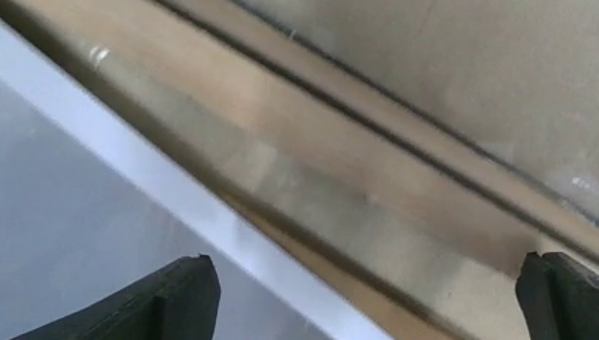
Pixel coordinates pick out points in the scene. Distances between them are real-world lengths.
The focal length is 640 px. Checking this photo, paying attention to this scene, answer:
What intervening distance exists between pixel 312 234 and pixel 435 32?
0.062 metres

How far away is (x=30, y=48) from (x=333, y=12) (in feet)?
0.230

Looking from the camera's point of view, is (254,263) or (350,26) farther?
(254,263)

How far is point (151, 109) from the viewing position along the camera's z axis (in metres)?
0.163

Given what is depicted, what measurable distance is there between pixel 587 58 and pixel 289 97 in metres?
0.071

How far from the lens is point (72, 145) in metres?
0.167

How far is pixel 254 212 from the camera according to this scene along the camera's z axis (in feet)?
0.561

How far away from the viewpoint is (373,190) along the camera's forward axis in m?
0.156

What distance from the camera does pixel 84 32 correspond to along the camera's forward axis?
146 millimetres

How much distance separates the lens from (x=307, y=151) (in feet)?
0.504

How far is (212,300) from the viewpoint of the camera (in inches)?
6.13

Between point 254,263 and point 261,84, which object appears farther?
point 254,263

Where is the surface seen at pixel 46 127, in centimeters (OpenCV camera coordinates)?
(-6.0, -1.0, 16.6)

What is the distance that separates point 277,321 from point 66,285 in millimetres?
57

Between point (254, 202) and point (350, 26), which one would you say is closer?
point (350, 26)

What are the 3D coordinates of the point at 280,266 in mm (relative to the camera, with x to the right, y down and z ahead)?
(-4, 25, 173)

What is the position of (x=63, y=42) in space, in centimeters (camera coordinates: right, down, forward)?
(-5.4, -3.0, 15.9)

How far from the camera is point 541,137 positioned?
153mm

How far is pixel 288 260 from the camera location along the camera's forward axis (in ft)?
0.564

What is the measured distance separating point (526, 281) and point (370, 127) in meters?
0.056

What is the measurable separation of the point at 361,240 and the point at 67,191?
75mm
